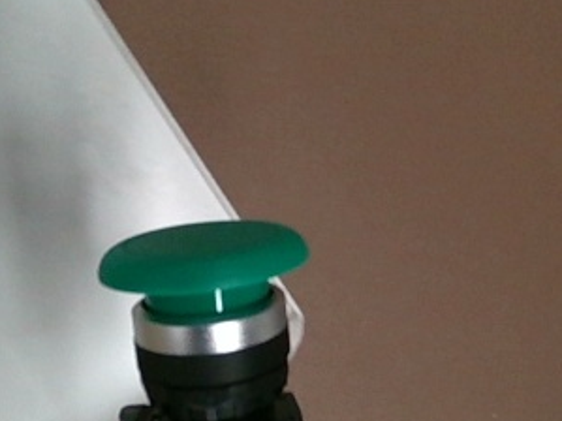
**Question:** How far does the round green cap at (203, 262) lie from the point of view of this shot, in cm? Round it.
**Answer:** 13 cm

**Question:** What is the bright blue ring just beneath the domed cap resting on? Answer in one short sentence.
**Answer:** The ring is silver, not bright blue, and it sits on a black base.

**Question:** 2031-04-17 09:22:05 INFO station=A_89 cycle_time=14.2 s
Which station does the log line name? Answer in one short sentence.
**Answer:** The log line names station A_89.

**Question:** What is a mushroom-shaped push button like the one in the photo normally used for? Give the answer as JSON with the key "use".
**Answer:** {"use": "pressing by hand to operate or start a machine"}

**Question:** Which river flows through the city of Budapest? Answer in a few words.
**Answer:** The Danube

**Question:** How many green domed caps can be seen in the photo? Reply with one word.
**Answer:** One

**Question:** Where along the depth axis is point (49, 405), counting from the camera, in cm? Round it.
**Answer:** 31 cm

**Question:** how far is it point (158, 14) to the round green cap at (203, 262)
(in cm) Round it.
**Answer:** 28 cm

